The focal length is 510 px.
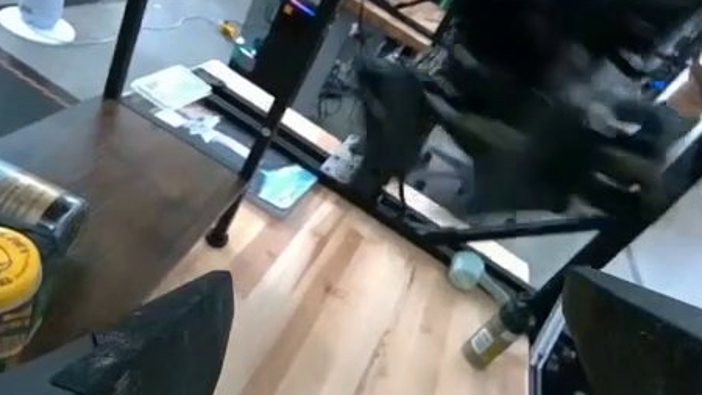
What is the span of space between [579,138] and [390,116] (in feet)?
0.34

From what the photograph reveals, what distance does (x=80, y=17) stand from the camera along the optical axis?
8.141 ft

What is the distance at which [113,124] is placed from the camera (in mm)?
557

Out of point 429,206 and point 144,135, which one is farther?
point 429,206

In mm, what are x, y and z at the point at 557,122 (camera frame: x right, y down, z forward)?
(105, -38, 259)

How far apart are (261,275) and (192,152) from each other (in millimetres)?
180

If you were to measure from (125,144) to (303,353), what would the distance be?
0.31m

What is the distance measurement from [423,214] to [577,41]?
2.274 feet

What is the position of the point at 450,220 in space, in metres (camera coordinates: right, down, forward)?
(0.186, 0.044, 0.957)

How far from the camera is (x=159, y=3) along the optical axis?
9.761 feet

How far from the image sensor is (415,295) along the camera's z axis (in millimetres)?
777

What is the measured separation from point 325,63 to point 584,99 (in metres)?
2.23

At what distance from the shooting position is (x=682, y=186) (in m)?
0.70

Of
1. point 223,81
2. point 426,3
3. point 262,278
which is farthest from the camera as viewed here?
point 426,3

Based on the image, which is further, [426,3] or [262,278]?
[426,3]

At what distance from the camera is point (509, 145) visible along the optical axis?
272 millimetres

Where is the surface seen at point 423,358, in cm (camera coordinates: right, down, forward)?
(9.8, 21.7, 68.0)

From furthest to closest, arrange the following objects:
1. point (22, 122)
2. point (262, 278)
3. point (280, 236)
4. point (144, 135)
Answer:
1. point (22, 122)
2. point (280, 236)
3. point (262, 278)
4. point (144, 135)

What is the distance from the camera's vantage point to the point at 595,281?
9.5 cm

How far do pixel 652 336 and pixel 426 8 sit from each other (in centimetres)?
243.7

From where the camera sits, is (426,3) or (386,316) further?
(426,3)

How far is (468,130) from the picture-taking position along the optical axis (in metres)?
0.28

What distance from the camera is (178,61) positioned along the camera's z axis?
8.346ft
